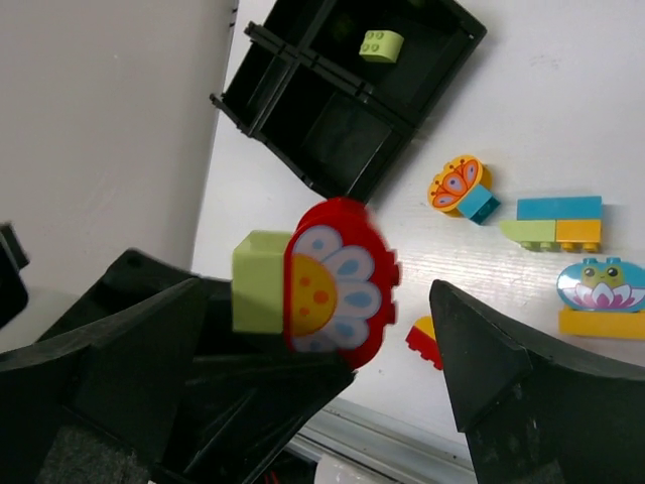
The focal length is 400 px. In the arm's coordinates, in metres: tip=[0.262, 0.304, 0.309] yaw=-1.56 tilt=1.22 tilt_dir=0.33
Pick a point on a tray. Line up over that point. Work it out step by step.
Tray: at (303, 76)
Going straight down, the gripper lands at: (315, 289)
Offset right in the picture: about -0.215 m
Offset up in the picture: about 0.304 m
Picture right, in the arm's axes = (cos(yaw), sin(yaw)) = (cos(-1.56), sin(-1.56)) = (0.011, -1.000)
Picture up, in the arm's axes = (-sin(yaw), cos(yaw)) = (1.000, 0.011)
Move = offset right * picture right + offset up * picture up = -0.215 * (0.011, -1.000) + 0.304 * (1.000, 0.011) = (0.302, 0.218) m
Goal = tip + move = (0.262, 0.304) + (0.302, 0.218) = (0.564, 0.522) m
Distance to move = sqrt(0.302^2 + 0.218^2) = 0.372 m
Lined up before the move (within 0.02 m)? 0.372 >= 0.02, so no
